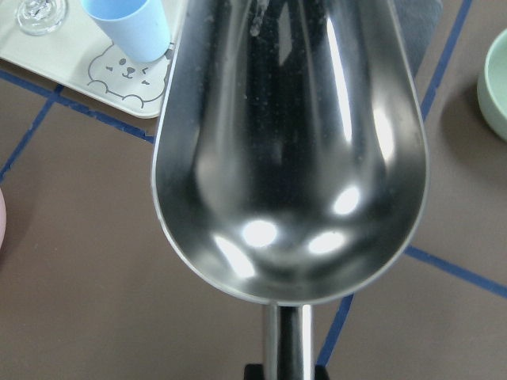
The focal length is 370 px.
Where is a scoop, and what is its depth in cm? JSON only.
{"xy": [289, 169], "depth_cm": 17.1}
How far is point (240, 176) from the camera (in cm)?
17.1
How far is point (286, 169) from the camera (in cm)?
17.1
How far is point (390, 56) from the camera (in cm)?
16.7
